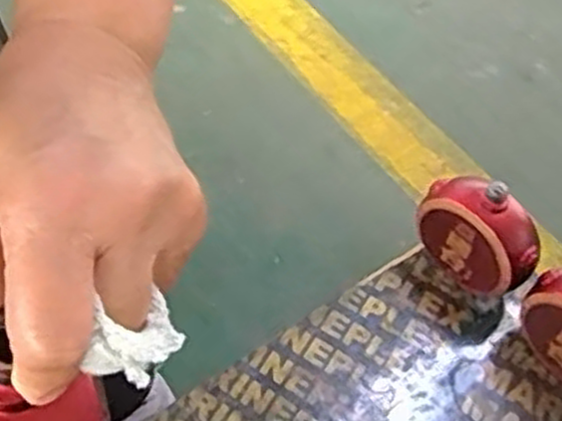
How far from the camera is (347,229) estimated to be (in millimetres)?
1197

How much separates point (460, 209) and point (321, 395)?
0.257m

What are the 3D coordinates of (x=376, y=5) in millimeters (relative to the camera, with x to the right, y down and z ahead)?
(169, -376, 1456)

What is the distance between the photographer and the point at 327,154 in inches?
49.45

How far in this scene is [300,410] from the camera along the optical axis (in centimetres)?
87.9

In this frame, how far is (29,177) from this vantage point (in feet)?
0.696

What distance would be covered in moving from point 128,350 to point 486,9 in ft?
4.596

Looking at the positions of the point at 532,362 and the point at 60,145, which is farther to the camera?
the point at 532,362

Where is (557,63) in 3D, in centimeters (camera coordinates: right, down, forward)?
(46.2, -25.2, 139.9)

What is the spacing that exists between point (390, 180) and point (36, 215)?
3.439 ft

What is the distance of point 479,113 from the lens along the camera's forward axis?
4.406 ft

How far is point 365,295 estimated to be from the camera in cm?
97.2

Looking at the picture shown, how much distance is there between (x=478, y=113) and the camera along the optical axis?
134.3 cm

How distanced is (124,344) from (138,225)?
0.034 metres

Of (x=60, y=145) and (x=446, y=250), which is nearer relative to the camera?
(x=60, y=145)

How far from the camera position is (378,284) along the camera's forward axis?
0.979 m

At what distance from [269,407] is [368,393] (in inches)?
4.41

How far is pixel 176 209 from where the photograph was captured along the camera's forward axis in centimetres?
23.4

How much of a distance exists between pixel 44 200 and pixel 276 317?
0.935 meters

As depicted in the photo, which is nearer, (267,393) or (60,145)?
(60,145)

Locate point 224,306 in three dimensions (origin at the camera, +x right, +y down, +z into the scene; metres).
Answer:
(-0.084, 0.137, 1.134)
